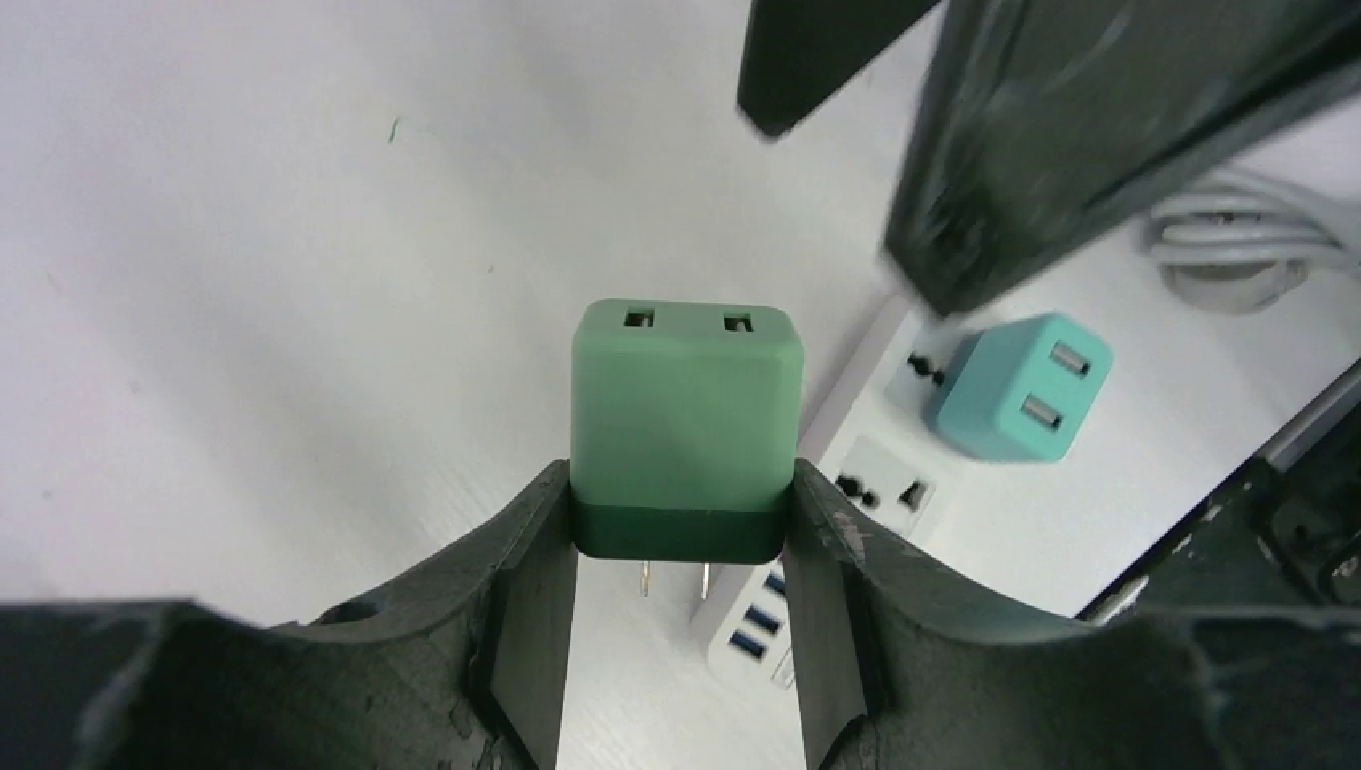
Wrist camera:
A gripper closing on the green plug at x=687, y=369 needs an opening of about 3.8 cm.
Between the socket strip and the teal plug at x=1027, y=369, the more distant from the lens is the socket strip.
